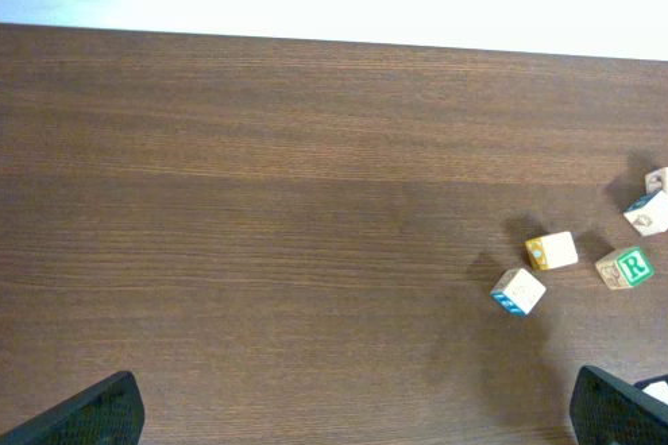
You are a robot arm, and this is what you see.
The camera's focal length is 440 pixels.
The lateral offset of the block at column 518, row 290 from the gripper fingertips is 14.3 cm to the right.
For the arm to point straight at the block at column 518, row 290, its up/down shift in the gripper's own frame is 14.3 cm down.
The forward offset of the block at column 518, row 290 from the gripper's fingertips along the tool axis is 26.2 cm.
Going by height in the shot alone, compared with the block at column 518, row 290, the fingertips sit lower.
